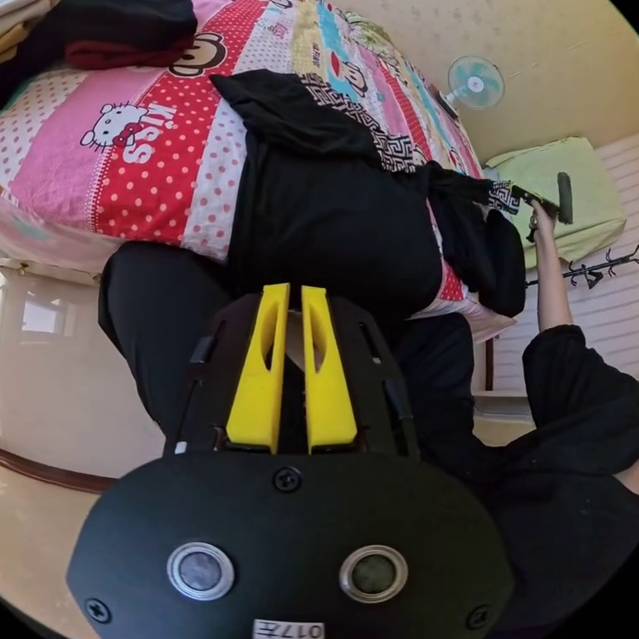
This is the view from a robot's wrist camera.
As seen in the photo, which lies farther from the camera: point (x=357, y=99) or point (x=198, y=272)?
Answer: point (x=357, y=99)
Depth estimate for point (x=254, y=198), please.
Answer: I'd say 0.295 m.
Which has the larger depth value, point (x=169, y=394) or point (x=349, y=213)?
Answer: Point (x=349, y=213).
What's the distance to point (x=267, y=261) from the camera position?
Answer: The depth is 0.344 m.
What distance is point (x=255, y=187) from the camera at?
Answer: About 0.292 m.
Checking: how far is point (x=198, y=272) from point (x=169, y=394)?
Answer: About 0.163 m, straight-line.
